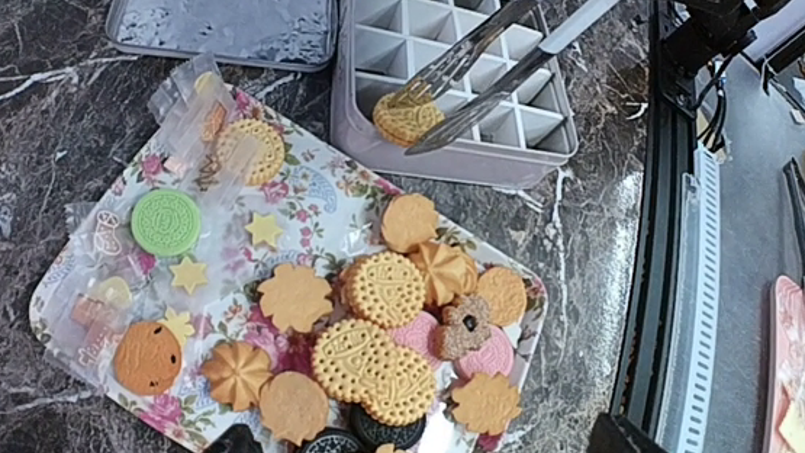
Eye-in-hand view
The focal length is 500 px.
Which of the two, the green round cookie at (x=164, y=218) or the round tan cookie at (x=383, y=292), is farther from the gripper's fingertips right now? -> The green round cookie
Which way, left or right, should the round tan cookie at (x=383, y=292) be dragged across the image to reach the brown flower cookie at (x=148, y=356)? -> Left
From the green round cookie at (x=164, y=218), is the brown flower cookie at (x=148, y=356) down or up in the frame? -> Down
